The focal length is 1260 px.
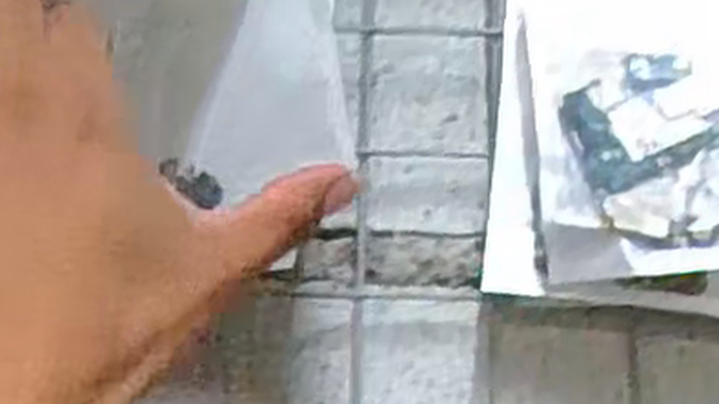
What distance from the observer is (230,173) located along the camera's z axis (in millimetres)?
461

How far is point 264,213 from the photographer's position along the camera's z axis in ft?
1.275

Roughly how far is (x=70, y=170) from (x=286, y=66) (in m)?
0.127

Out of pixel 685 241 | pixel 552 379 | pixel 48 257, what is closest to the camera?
pixel 48 257

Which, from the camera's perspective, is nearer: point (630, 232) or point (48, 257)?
point (48, 257)

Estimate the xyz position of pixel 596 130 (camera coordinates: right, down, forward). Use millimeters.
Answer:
(85, -26, 449)

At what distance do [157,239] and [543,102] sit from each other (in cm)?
16.7

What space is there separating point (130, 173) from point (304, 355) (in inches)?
6.21

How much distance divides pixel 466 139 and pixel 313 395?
4.92 inches

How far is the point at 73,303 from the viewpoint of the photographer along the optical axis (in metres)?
0.334

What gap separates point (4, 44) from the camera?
14.53 inches

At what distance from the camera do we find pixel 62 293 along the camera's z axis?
33.4cm

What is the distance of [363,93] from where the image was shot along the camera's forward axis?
53.2 cm

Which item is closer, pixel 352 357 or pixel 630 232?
pixel 630 232

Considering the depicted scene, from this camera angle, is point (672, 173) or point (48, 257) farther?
point (672, 173)

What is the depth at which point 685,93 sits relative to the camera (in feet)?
1.464

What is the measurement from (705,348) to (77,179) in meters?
0.258

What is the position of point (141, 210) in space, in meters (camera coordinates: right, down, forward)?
(-0.061, 0.002, 0.358)

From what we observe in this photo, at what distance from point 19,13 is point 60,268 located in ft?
0.285

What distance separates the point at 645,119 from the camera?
44.5cm

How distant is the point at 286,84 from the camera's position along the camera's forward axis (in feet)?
1.498

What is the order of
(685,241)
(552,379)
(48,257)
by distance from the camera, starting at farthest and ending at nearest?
1. (552,379)
2. (685,241)
3. (48,257)

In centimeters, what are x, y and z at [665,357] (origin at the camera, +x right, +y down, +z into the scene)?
(11.7, 6.0, 48.0)
